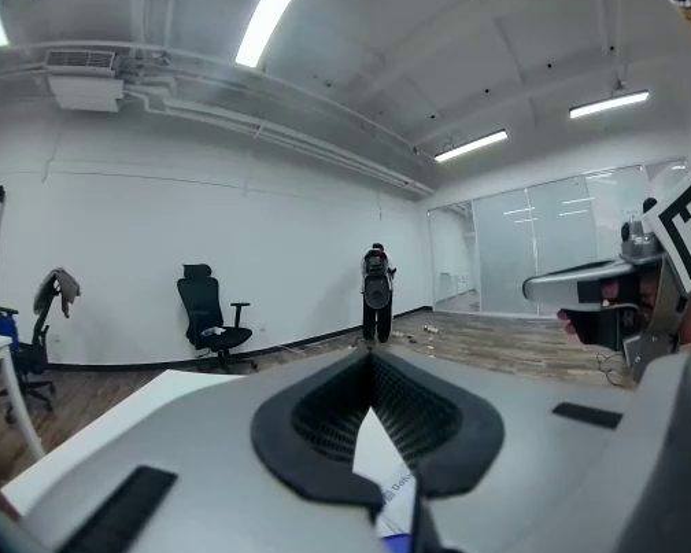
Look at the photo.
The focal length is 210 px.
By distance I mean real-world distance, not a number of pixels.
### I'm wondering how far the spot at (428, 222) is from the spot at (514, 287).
2.41 m

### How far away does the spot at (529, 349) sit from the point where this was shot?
1.91 m

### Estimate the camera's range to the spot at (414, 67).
1.92 m

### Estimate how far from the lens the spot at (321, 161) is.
3.07 m

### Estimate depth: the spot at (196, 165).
1.99 m

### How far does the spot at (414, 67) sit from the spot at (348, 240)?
2.85 m

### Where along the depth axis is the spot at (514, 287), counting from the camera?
3.17 m

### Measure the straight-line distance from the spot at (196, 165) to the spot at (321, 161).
1.85 m

